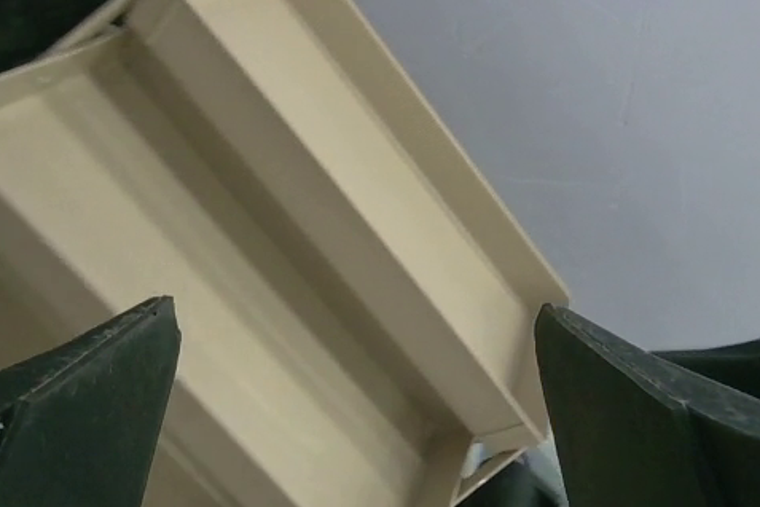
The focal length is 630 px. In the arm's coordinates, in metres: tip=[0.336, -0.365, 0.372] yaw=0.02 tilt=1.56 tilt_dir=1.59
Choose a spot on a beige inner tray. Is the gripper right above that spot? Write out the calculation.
Beige inner tray: at (260, 35)
Spot straight below the gripper: (20, 506)
Error right in the image ≈ 0.031 m
Error up in the image ≈ 0.305 m
Image right, in the arm's axes = (cos(yaw), sin(yaw)) = (cos(0.02), sin(0.02)) = (1.000, 0.020)
Image up, in the arm's axes = (-sin(yaw), cos(yaw)) = (-0.020, 1.000)
Move = error right × image right + error up × image up = 0.031 × (1.000, 0.020) + 0.305 × (-0.020, 1.000) = (0.025, 0.306) m
New position = tip + move = (0.336, -0.365) + (0.025, 0.306) = (0.361, -0.059) m
Length of the move = √(0.025² + 0.306²) = 0.307 m
Lined up (within 0.02 m)? 0.307 ≥ 0.02, so no
